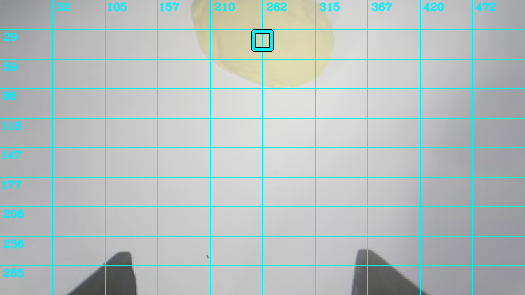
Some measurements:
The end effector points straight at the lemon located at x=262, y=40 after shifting 0.4in right and 2.2in up.
